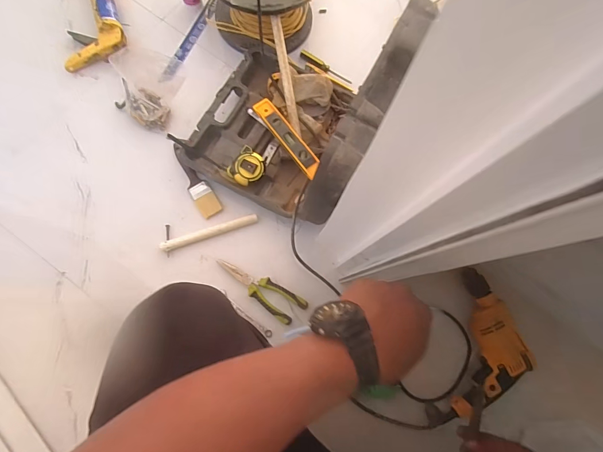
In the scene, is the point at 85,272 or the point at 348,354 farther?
the point at 85,272

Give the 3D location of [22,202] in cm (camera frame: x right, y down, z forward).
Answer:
(-60.4, -5.0, 70.3)

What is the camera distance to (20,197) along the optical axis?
2.321 ft

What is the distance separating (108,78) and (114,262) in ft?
1.493

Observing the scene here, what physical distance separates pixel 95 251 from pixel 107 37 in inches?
20.50

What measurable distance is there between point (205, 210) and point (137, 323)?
420mm

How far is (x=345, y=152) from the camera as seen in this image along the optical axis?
401 mm

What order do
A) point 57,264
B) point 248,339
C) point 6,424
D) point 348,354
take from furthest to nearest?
point 57,264
point 6,424
point 248,339
point 348,354

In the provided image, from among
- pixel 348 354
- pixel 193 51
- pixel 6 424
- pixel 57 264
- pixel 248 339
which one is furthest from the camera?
pixel 193 51

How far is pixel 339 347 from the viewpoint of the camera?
244mm

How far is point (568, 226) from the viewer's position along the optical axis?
0.738 ft

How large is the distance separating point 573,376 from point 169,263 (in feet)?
3.098

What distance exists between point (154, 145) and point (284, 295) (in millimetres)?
451

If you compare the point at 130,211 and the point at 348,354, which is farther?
the point at 130,211

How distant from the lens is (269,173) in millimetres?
728

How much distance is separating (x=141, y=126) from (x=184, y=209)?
0.225 m

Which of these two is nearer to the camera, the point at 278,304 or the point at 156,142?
the point at 278,304

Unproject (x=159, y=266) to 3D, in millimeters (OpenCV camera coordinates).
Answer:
(-293, 84, 673)

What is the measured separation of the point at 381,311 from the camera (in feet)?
0.949

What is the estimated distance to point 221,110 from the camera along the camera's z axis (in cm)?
78.0

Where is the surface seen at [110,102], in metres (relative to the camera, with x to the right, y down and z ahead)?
(-0.454, -0.293, 0.772)

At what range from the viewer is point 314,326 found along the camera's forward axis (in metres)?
0.256

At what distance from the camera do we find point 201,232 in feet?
2.269
